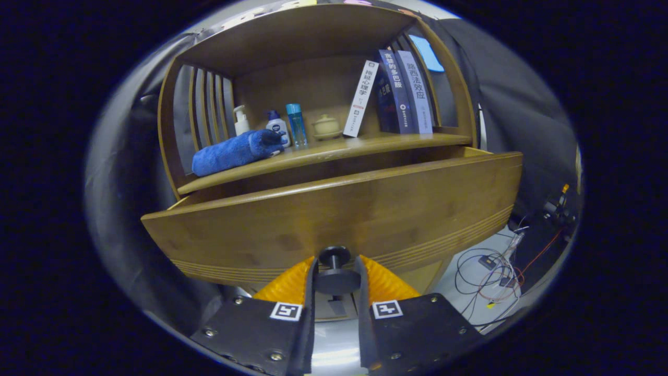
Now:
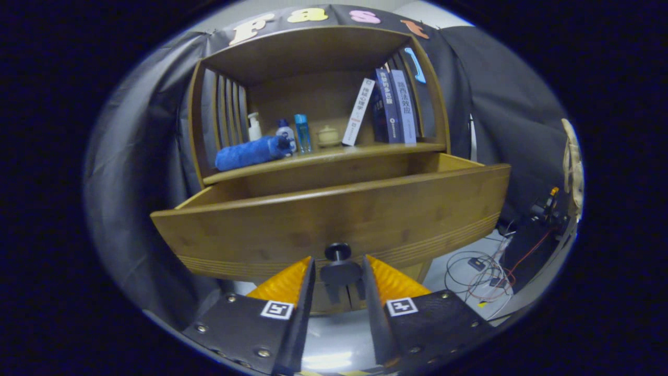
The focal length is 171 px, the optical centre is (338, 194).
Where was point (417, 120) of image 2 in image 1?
[432, 107]
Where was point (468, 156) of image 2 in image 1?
[478, 149]
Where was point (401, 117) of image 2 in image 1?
[414, 103]
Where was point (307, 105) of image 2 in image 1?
[300, 93]
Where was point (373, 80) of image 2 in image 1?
[377, 62]
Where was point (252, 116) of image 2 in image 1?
[238, 109]
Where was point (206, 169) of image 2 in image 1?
[181, 177]
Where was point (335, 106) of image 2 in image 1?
[333, 93]
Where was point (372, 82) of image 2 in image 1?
[376, 64]
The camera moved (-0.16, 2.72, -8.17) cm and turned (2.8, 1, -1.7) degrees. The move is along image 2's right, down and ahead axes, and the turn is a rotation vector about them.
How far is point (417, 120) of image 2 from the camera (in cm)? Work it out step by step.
Same point in image 1: (432, 107)
Lens distortion: too large to triangulate
Depth by eye ≈ 39.2 cm
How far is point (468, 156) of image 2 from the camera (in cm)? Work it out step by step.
Same point in image 1: (478, 149)
Lens distortion: too large to triangulate
Depth by eye ≈ 84.7 cm
